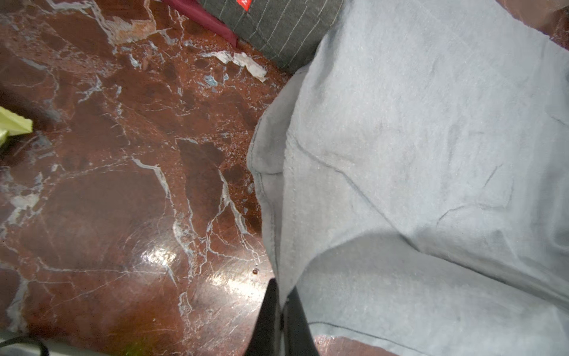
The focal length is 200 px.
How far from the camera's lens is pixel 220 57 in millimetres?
171

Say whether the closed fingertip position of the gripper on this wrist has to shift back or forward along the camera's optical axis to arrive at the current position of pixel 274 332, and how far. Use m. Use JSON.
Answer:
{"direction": "back", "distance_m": 0.030}

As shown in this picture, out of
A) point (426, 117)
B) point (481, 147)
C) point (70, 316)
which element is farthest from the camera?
point (481, 147)

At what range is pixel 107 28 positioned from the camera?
15.0cm

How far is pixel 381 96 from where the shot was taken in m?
0.17

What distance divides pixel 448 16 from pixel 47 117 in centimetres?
38.2

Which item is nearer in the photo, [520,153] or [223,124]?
[223,124]

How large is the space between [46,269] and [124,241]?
0.05m

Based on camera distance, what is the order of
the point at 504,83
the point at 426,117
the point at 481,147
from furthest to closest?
the point at 504,83
the point at 481,147
the point at 426,117

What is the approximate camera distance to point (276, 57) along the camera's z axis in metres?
0.17

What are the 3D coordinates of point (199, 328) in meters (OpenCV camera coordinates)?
(-0.068, 0.114, 0.161)

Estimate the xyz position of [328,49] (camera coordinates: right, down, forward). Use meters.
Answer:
(0.037, -0.096, 0.161)

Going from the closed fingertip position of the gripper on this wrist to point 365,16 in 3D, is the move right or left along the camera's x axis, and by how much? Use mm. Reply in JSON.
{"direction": "right", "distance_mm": 73}

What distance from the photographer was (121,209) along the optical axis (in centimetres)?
14.9

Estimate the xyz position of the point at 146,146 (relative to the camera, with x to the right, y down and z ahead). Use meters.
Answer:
(-0.106, -0.022, 0.155)

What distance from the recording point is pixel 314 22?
0.475ft

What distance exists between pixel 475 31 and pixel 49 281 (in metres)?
0.47

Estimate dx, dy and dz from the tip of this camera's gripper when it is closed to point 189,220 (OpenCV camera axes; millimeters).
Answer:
(-75, -18, 67)

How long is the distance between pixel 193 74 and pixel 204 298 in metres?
0.17

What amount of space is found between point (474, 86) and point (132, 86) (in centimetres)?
35.0

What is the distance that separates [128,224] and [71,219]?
35mm

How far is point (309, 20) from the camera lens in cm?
14.4

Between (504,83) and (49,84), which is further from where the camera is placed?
(504,83)

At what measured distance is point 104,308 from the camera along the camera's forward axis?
0.14 meters

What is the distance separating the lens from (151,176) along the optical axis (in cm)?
15.5

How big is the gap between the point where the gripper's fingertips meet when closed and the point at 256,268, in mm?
86

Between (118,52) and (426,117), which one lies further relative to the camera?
(426,117)
